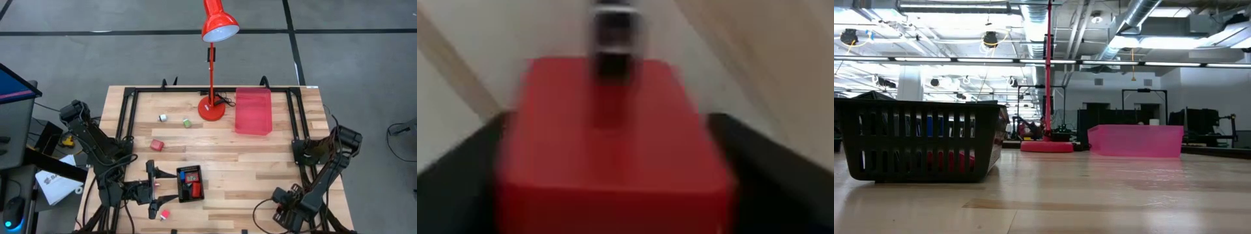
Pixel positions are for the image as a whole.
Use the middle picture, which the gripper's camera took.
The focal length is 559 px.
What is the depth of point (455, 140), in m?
0.104
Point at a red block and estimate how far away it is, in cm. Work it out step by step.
Location: (612, 157)
Edge pixels: (498, 203), (728, 203)
Size in the image = 728 - 498 = 230 px
Actual size ≈ 2.8 cm
Distance from the camera = focal length * actual size / size in the image = 559 * 2.8 / 230 = 6.8 cm
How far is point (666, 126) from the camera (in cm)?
8.0
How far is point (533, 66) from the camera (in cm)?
9.8
